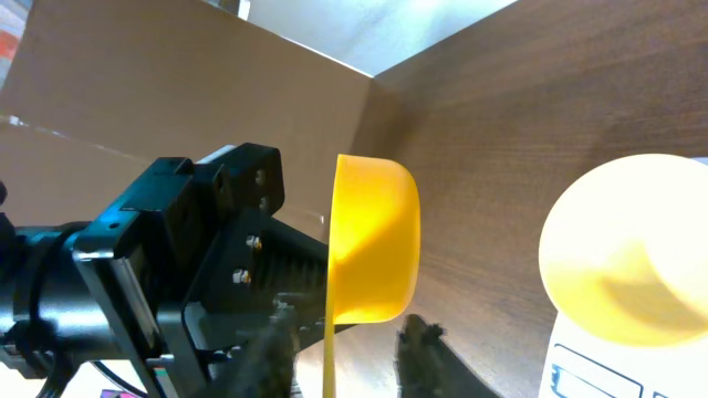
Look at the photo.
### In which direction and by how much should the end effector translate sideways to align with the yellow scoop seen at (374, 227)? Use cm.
0.8 cm to the right or so.

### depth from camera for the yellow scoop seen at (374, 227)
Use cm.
11.9 cm.

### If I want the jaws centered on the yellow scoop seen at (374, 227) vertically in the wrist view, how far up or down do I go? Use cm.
1.3 cm up.

